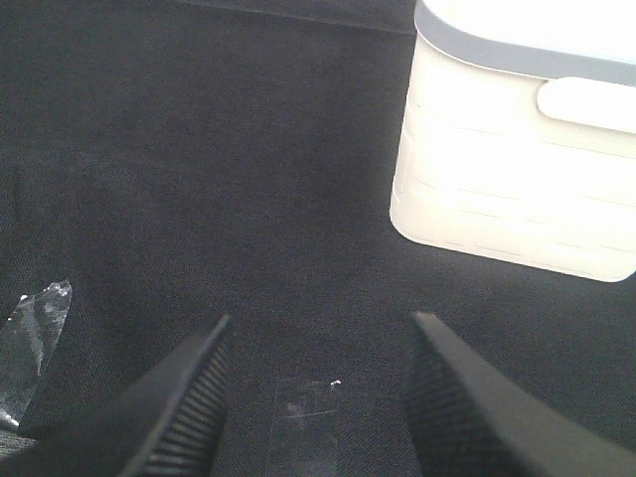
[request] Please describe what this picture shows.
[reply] The picture shows a cream-coloured container with a grey band near its top resting on a black fabric surface, with pieces of clear tape on the fabric and two blurred dark gripper fingers in the foreground.
[request] distance from the white bin at x=517, y=149 to the point at x=361, y=228? [cm] Answer in JSON.
[reply] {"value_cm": 15.5}
[request] What's nearer the camera in this picture, the point at x=423, y=72 or the point at x=228, y=117? Answer in JSON.
[reply] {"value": "point at x=423, y=72"}
[request] At what distance from the camera does the white bin at x=517, y=149 appear? [cm] Answer in JSON.
[reply] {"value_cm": 32.5}
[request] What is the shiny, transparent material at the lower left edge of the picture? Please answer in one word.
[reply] Tape
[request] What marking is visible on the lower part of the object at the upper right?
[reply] Thin horizontal lines run across its surface.
